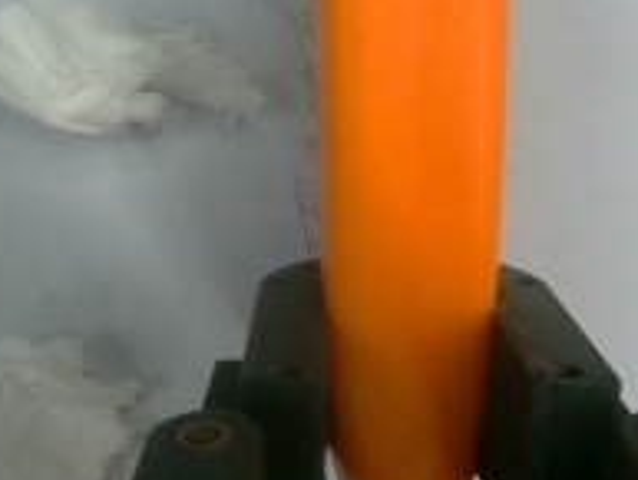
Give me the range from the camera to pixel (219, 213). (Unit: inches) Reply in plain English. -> Pixel (219, 213) appears at a camera distance of 6.3 inches.
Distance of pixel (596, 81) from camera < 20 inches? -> yes
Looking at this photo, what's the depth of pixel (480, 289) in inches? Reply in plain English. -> The camera sees pixel (480, 289) at a depth of 3.4 inches.
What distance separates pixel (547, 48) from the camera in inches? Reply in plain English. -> The camera sees pixel (547, 48) at a depth of 7.1 inches.
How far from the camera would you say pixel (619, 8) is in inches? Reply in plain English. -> The depth of pixel (619, 8) is 7.2 inches.
